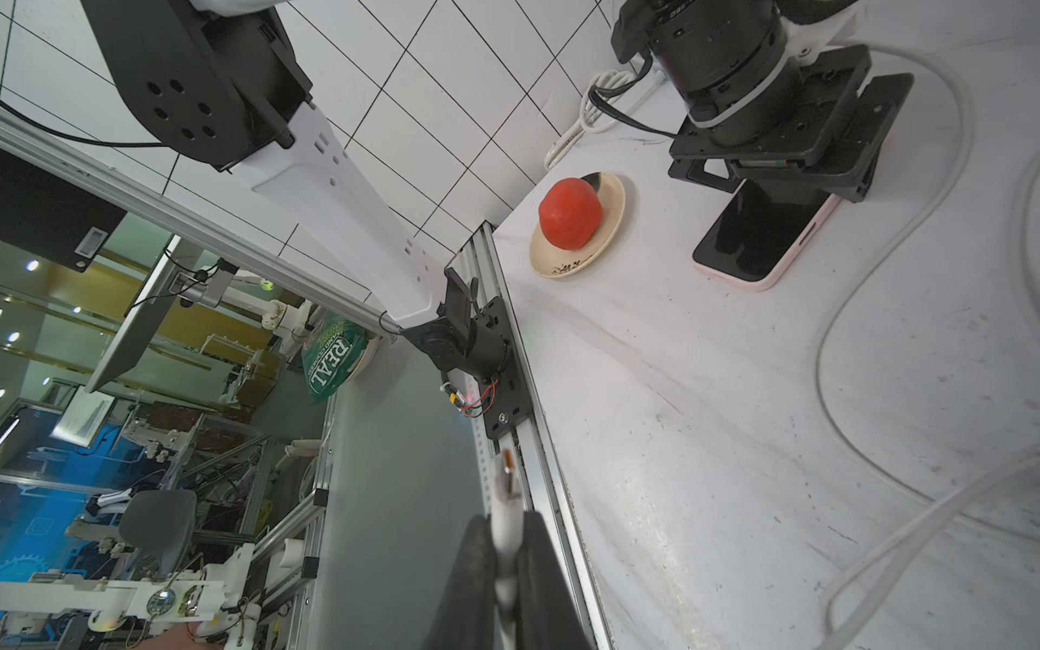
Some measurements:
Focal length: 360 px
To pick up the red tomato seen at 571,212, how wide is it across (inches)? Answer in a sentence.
A grasp on the red tomato seen at 571,212 requires a jaw opening of about 2.9in.
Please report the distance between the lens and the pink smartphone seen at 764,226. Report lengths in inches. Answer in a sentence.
The pink smartphone seen at 764,226 sits 12.2in from the camera.
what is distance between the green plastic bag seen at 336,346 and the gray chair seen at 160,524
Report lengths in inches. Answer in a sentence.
The gray chair seen at 160,524 lies at a distance from the green plastic bag seen at 336,346 of about 82.5in.
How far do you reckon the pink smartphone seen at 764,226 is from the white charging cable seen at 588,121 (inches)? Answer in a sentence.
The Euclidean distance from the pink smartphone seen at 764,226 to the white charging cable seen at 588,121 measures 14.6in.
